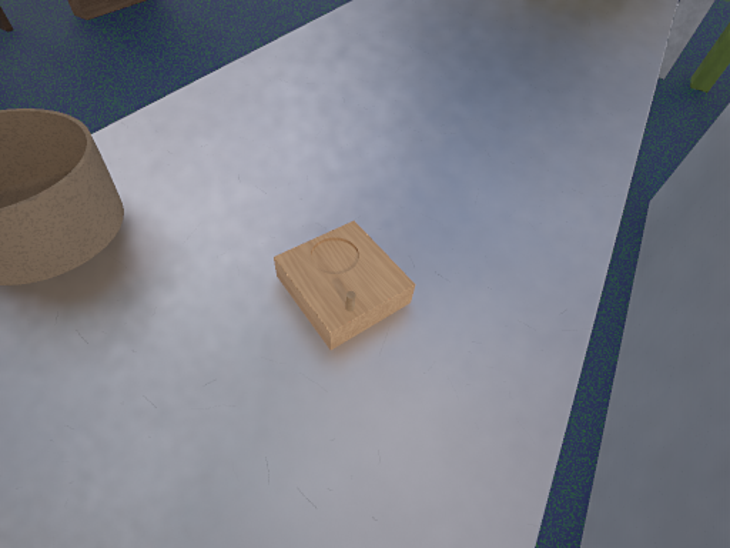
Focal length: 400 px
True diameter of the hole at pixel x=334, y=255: 4.4 cm
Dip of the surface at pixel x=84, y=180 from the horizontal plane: 89°
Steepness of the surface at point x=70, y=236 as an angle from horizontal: 87°
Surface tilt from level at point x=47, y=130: 88°
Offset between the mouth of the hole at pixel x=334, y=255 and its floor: 0.4 cm
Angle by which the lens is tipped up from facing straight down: 39°
